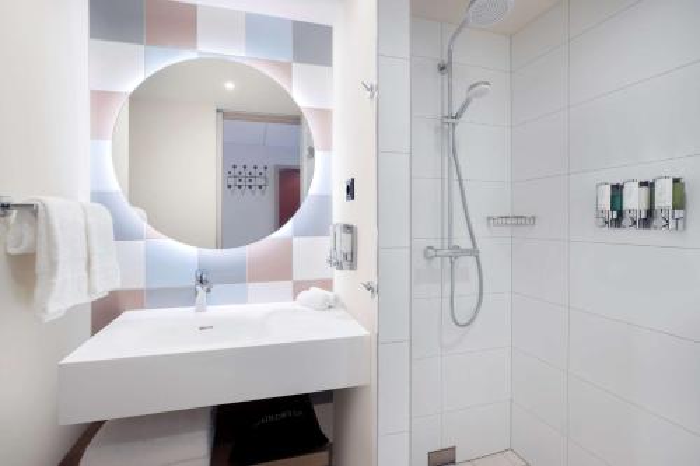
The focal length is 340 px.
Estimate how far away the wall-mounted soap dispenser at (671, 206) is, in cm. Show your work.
Edge pixels: (669, 176), (669, 229)
True size ≈ 17.1 cm
Apparent size = 229 − 176 = 53 px
Distance from the camera = focal length × true size ÷ apparent size = 340 × 17.1 ÷ 53 = 109.7 cm
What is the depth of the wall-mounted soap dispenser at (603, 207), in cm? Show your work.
Edge pixels: (602, 182), (605, 226)
True size ≈ 17.0 cm
Apparent size = √((605 − 602)² + (226 − 182)²) = 44 px
Distance from the camera = focal length × true size ÷ apparent size = 340 × 17.0 ÷ 44 = 131.4 cm
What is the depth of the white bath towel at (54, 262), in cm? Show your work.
Edge pixels: (40, 197), (54, 319)
True size ≈ 36.0 cm
Apparent size = √((54 − 40)² + (319 − 197)²) = 123 px
Distance from the camera = focal length × true size ÷ apparent size = 340 × 36.0 ÷ 123 = 99.5 cm
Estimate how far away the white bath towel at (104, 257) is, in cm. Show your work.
Edge pixels: (99, 203), (104, 297)
True size ≈ 33.4 cm
Apparent size = √((104 − 99)² + (297 − 203)²) = 94 px
Distance from the camera = focal length × true size ÷ apparent size = 340 × 33.4 ÷ 94 = 120.8 cm
